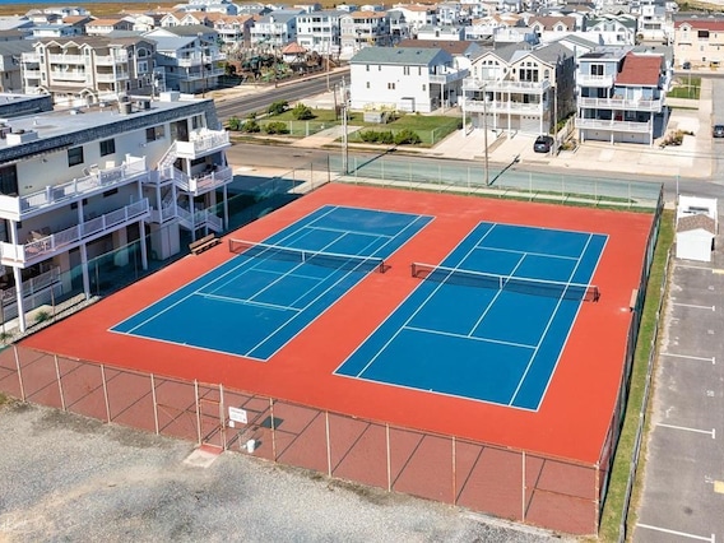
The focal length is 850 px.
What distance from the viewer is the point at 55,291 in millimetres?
38337

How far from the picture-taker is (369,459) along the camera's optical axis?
79.6 feet

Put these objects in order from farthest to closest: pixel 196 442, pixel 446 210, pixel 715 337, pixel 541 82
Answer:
pixel 541 82
pixel 446 210
pixel 715 337
pixel 196 442

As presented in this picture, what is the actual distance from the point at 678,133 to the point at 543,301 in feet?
133

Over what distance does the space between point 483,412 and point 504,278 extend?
43.6 feet

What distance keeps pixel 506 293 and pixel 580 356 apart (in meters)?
7.21

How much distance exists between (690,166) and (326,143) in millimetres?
29392

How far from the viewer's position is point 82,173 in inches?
1573

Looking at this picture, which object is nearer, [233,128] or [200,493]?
[200,493]

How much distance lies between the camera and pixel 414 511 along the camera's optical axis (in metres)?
22.3

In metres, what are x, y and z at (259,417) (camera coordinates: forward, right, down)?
(26.83, -3.24, 4.61)

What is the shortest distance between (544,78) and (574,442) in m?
53.8

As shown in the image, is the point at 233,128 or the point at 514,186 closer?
the point at 514,186

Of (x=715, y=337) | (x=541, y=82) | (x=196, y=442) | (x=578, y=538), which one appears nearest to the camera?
(x=578, y=538)

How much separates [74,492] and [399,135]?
51960 mm

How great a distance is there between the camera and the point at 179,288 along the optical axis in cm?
3966

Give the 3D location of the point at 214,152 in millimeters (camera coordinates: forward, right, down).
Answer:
(46846, -8107, -6566)

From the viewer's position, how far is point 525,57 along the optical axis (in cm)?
7367

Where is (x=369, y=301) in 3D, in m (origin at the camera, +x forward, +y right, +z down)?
(37.56, 0.31, 1.33)

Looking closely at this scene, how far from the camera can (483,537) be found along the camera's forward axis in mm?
21191

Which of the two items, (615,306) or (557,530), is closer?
(557,530)

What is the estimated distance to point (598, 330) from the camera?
33.9 m

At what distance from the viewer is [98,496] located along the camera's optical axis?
23.5 m
